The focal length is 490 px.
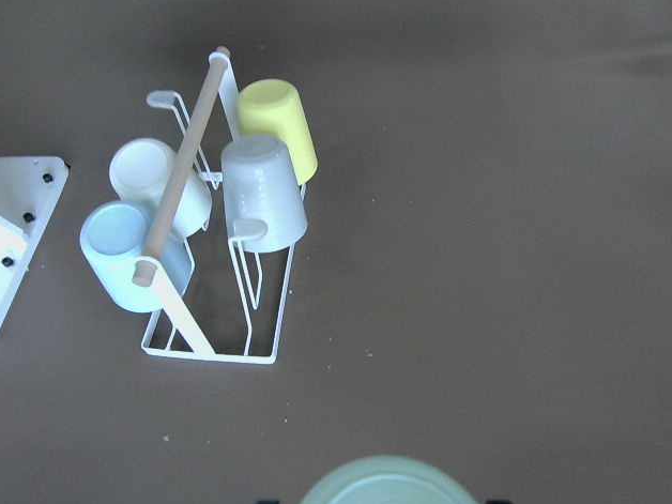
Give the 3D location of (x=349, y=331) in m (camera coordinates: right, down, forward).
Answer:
(0.013, 0.079, 0.494)

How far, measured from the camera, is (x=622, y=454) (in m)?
0.418

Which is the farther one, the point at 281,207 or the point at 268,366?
the point at 268,366

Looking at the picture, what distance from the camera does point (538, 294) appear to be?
50.4 centimetres

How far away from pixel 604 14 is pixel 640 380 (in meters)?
0.587

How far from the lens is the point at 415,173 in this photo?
0.601 metres

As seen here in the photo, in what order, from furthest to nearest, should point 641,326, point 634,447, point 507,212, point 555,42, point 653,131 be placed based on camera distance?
point 555,42 > point 653,131 > point 507,212 > point 641,326 > point 634,447

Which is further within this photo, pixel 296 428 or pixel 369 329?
pixel 369 329

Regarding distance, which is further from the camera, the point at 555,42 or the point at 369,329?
the point at 555,42

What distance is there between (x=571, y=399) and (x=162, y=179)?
0.406 m

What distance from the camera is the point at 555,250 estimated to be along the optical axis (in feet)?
1.742

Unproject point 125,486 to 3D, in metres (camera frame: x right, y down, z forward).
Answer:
(-0.181, 0.202, 0.427)

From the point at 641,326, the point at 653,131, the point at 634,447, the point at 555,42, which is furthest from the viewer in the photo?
the point at 555,42

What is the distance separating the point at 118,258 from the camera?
1.209ft

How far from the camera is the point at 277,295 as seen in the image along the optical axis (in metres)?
0.520

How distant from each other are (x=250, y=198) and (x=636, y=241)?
0.413 metres

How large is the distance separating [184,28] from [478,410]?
71.8cm

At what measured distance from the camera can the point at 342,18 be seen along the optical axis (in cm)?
78.5

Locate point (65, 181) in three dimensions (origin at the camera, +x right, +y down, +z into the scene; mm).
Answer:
(-342, -89, 628)

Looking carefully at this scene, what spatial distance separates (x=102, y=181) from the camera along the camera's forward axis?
24.55 inches

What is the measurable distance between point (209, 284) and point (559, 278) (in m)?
0.369

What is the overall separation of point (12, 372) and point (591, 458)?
1.785 ft

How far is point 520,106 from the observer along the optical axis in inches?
25.78
